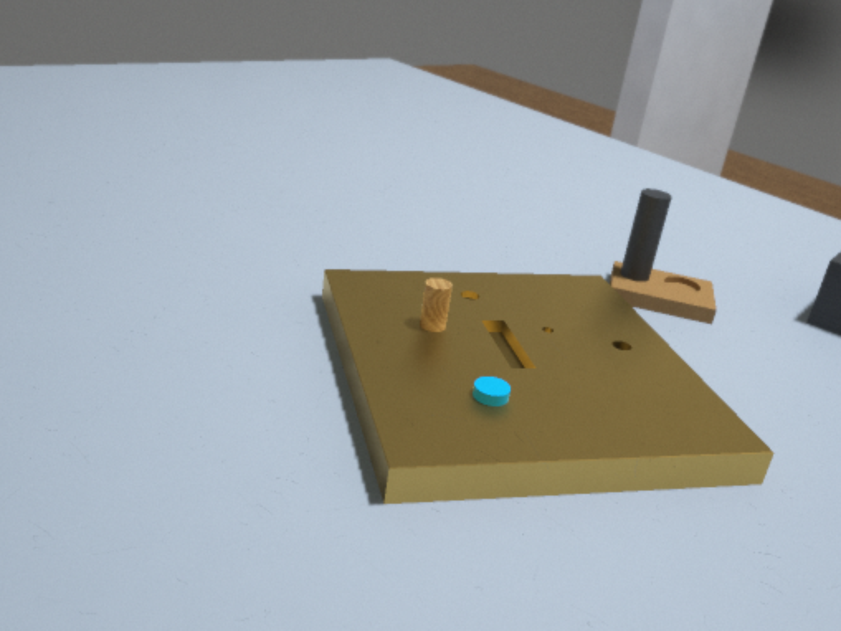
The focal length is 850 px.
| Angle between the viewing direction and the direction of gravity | 63 degrees |
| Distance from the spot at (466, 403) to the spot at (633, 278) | 9.6 in |
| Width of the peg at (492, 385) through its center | 0.7 in |
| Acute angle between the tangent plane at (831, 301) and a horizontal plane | 90 degrees |
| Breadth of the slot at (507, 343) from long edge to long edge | 0.6 in |
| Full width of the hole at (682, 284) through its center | 1.0 in |
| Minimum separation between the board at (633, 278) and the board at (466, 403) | 0.4 in |
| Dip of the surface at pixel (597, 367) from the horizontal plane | 0 degrees |
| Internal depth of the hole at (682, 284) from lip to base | 0.2 in |
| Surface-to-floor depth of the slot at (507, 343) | 0.3 in |
